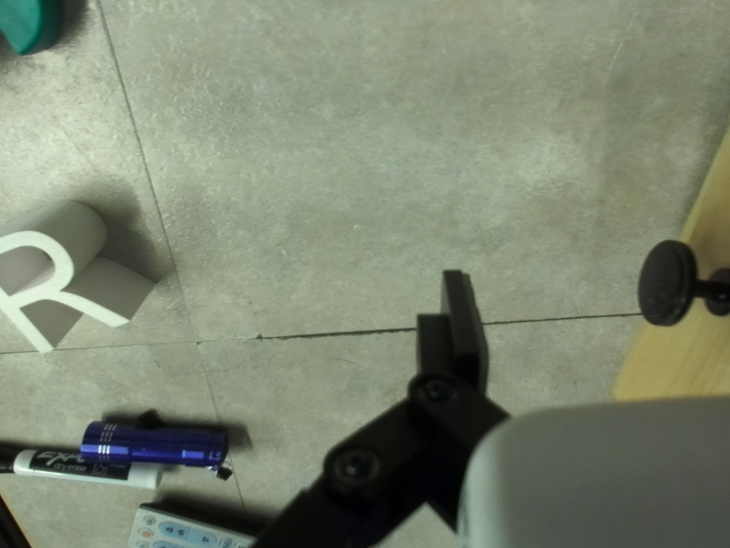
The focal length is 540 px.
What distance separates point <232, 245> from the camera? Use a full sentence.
Looking through the camera, point <232, 245> is about 12.3 in away.

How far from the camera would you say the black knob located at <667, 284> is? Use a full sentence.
The z-distance from the camera to the black knob located at <667, 284> is 7.2 in.

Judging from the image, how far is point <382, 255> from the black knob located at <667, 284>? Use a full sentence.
In the real scene, point <382, 255> and the black knob located at <667, 284> are separated by 6.4 in, point to point.

